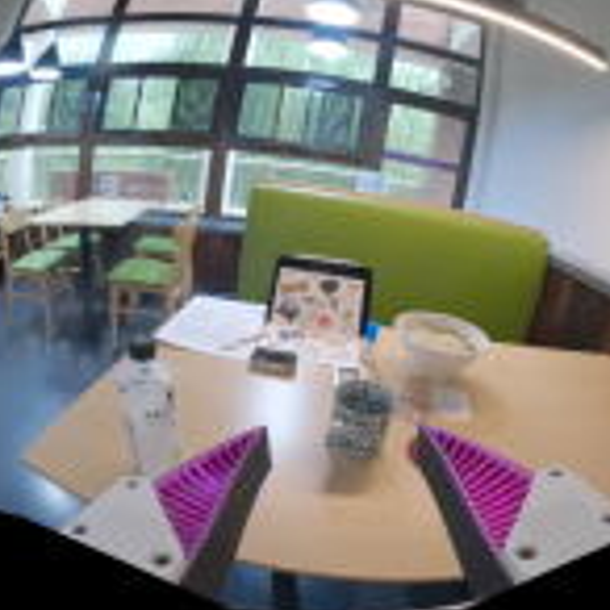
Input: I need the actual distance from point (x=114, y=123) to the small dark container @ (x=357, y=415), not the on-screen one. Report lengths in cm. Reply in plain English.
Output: Point (x=114, y=123) and the small dark container @ (x=357, y=415) are 345cm apart.
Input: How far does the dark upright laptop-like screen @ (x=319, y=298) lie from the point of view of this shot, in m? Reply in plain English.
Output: The camera is separated from the dark upright laptop-like screen @ (x=319, y=298) by 0.91m.
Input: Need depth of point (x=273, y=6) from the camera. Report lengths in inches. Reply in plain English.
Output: Looking through the camera, point (x=273, y=6) is about 97in away.
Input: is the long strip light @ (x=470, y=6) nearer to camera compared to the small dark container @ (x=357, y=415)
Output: nope
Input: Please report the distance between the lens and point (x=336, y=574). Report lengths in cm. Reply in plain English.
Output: From the viewpoint of this photo, point (x=336, y=574) is 30cm away.
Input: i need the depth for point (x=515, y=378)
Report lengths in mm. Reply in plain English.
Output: In this image, the depth of point (x=515, y=378) is roughly 740mm.
